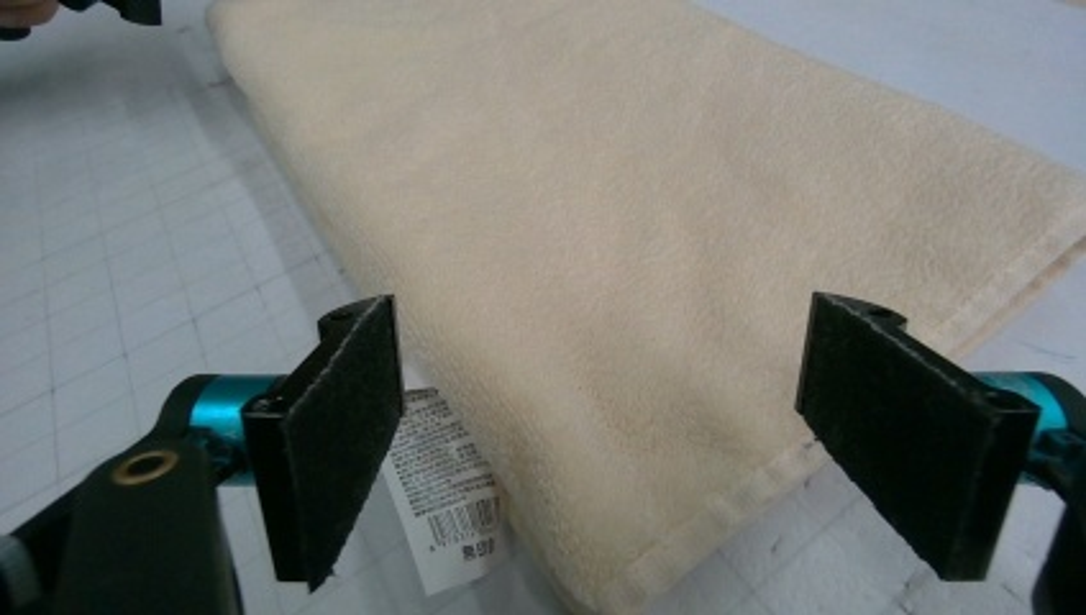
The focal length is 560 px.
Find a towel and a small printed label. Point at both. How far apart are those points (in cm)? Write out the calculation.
Towel: at (590, 172), depth: about 20.6 cm
Small printed label: at (436, 467), depth: about 14.0 cm
Difference in the image plane: about 10.0 cm
Depth difference = 20.6 - 14.0 = 6.6 cm
Total distance = sqrt(difference in the image plane^2 + depth difference^2) = sqrt(10.0^2 + 6.6^2) = 12.0 cm
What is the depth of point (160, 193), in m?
0.248
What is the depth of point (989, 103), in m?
0.219
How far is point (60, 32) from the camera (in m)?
0.384
